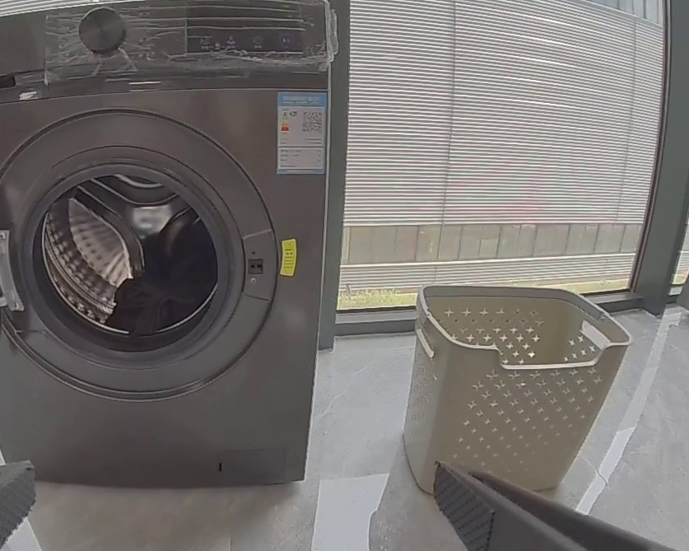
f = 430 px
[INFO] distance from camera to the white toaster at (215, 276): Not in frame.
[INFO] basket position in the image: (510, 382)
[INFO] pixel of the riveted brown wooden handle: No riveted brown wooden handle in view.
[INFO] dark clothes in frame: 1.
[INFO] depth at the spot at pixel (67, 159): 47.5 centimetres.
